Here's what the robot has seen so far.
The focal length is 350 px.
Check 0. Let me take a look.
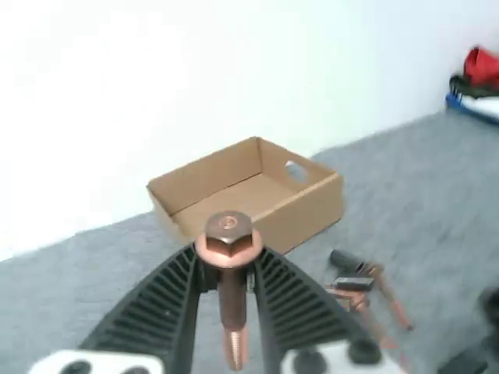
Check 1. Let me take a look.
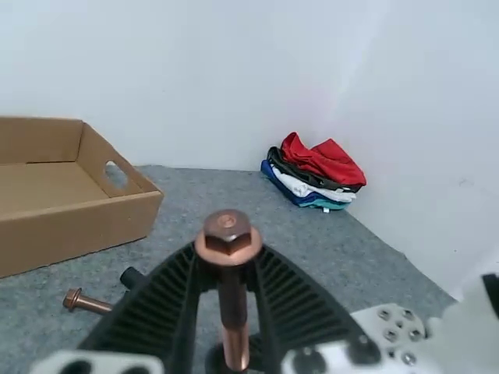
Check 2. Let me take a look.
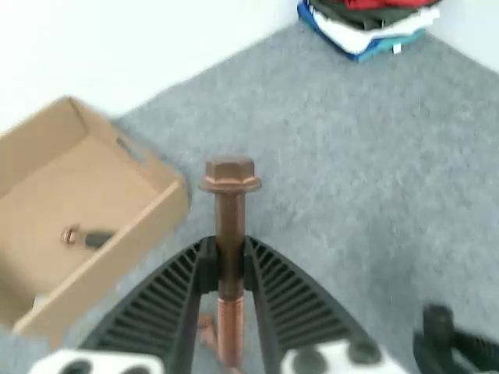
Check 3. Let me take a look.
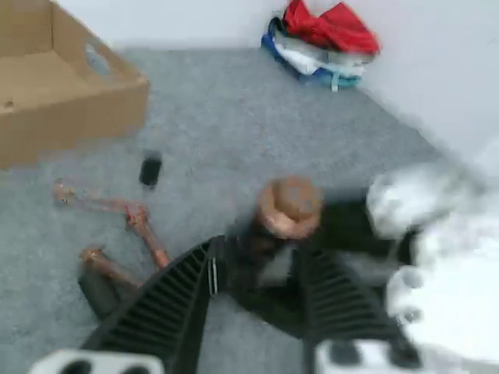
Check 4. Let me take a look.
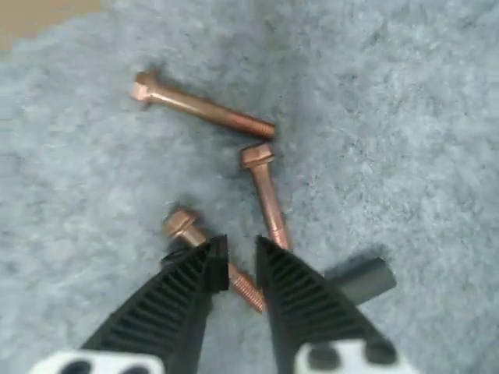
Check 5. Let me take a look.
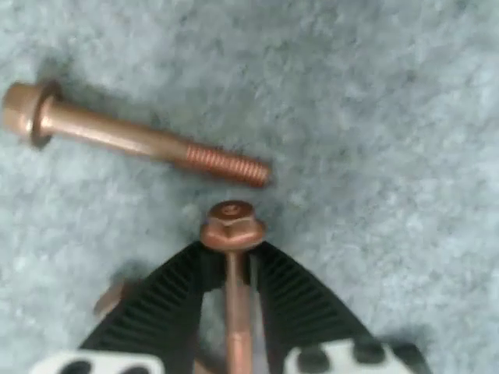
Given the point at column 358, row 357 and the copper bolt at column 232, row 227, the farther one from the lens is the copper bolt at column 232, row 227.
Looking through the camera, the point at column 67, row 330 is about 13.2 centimetres away.
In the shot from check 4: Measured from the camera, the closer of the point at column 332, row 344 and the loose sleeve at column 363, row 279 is the point at column 332, row 344.
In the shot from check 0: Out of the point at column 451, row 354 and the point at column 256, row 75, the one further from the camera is the point at column 256, row 75.
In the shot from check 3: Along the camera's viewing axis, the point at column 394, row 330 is 8.2 centimetres out.
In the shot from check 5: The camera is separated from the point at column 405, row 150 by 11.7 centimetres.
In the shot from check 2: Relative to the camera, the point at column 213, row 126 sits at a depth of 47.0 centimetres.
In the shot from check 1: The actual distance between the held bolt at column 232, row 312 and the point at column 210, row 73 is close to 50.6 centimetres.
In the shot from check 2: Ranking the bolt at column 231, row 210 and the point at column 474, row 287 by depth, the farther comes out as the point at column 474, row 287.
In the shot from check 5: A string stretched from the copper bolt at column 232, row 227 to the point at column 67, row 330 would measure 8.1 centimetres.
